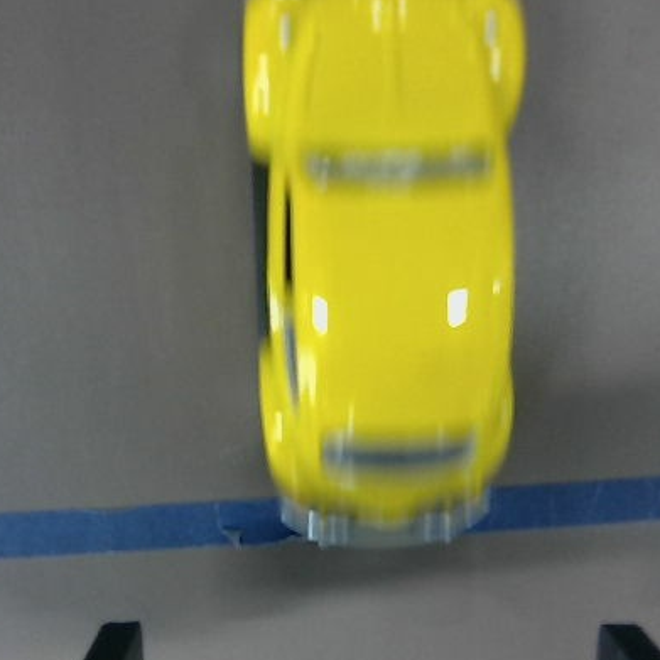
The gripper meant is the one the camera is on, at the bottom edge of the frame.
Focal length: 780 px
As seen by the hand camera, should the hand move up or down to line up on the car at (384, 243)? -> up
